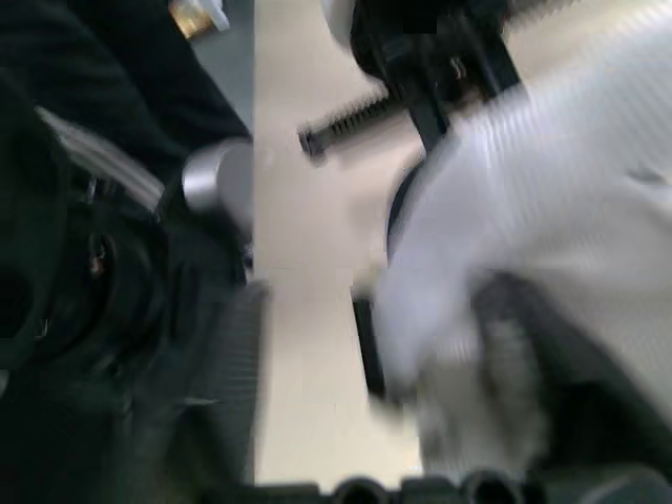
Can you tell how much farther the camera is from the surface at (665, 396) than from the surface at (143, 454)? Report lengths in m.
0.027 m

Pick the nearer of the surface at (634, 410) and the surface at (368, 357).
The surface at (634, 410)

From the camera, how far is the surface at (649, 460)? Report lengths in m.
0.062 m

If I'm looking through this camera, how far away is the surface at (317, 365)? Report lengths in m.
0.164 m

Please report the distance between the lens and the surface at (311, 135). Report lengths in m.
0.162 m

